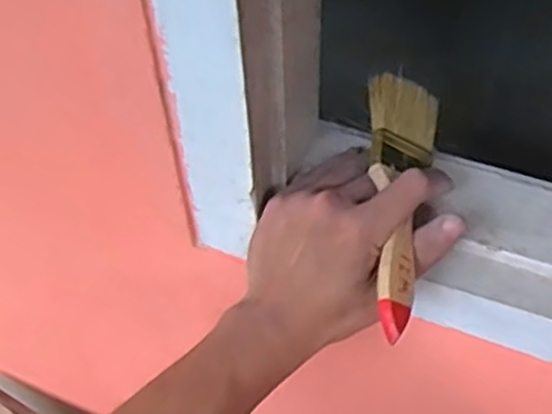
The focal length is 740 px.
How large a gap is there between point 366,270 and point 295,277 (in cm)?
4.1

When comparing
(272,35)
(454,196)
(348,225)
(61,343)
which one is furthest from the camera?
(61,343)

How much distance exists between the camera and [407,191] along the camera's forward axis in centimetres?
41.9

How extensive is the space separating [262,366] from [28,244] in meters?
0.671

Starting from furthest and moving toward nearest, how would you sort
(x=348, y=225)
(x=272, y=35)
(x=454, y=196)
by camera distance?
1. (x=454, y=196)
2. (x=348, y=225)
3. (x=272, y=35)

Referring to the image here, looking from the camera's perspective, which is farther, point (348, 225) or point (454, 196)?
point (454, 196)

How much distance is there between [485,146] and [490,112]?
60mm

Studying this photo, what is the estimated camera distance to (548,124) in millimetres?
1339

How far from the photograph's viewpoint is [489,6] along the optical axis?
1411 mm

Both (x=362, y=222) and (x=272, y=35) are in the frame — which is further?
(x=362, y=222)

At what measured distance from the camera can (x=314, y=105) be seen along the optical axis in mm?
460

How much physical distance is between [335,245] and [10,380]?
0.756 metres

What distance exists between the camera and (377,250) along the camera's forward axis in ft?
1.383

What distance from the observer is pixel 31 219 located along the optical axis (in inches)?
39.18

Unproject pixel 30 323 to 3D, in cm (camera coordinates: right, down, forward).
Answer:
(-34.6, 16.4, 104.4)

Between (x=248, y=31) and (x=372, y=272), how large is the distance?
6.09 inches

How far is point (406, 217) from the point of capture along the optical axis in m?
0.425

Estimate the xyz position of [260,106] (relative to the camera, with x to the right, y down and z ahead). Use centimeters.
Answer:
(-0.8, -5.5, 40.1)

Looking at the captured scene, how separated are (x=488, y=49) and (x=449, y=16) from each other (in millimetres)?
95

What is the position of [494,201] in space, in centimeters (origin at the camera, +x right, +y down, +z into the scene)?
(13.9, -0.3, 46.7)

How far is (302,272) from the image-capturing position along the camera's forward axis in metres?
0.428

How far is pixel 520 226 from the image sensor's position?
45.7 centimetres
